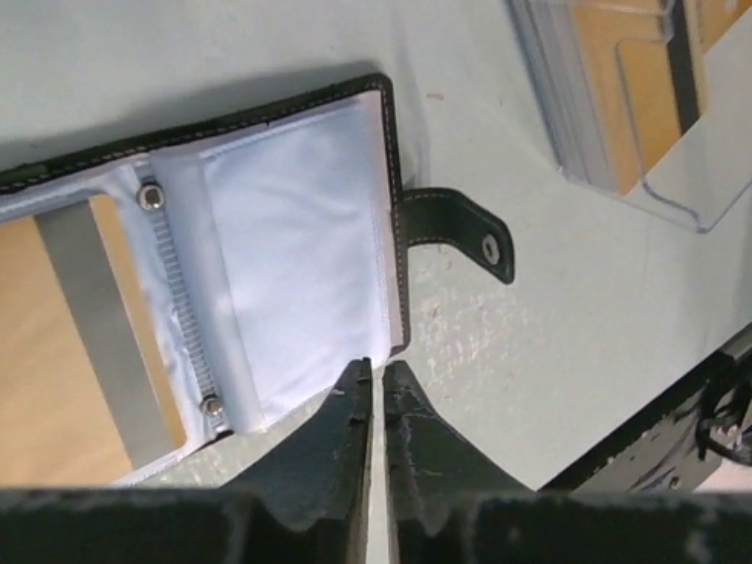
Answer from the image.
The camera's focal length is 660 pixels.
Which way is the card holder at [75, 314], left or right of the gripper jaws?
left
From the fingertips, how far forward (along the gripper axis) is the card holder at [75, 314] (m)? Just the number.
0.022
